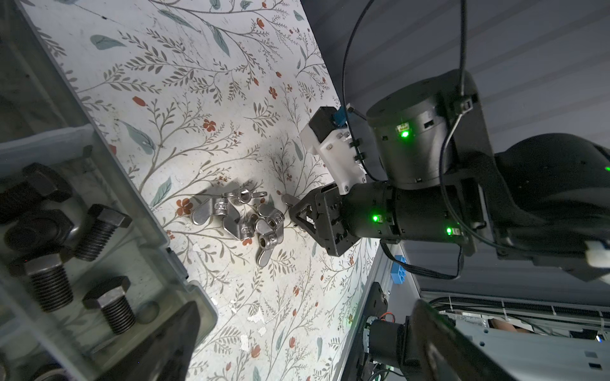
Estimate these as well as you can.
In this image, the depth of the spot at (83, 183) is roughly 16 centimeters.
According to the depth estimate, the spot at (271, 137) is 31 centimeters from the camera.
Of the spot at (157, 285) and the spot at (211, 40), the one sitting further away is the spot at (211, 40).
